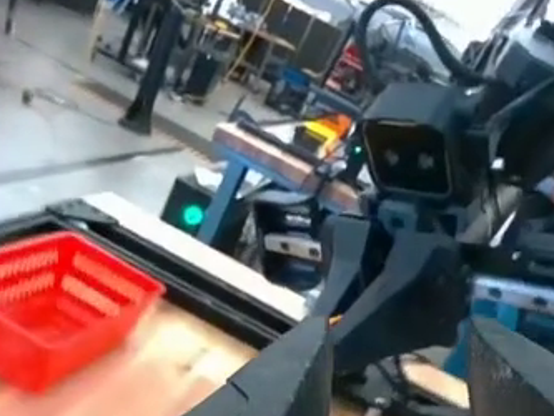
Operator: Range to the point at column 54, row 122?
1) 1.0 m
2) 0.5 m
3) 3.8 m
4) 2.0 m
Robot: 3) 3.8 m
Operator: Give the depth of the point at column 202, row 35 relative to the camera.
1) 23.9 m
2) 4.9 m
3) 10.9 m
4) 2.2 m
Robot: 2) 4.9 m
Operator: Say which is nearer to the lens: the point at column 128, row 130 or the point at column 40, row 25.
1) the point at column 128, row 130
2) the point at column 40, row 25
Robot: 1) the point at column 128, row 130
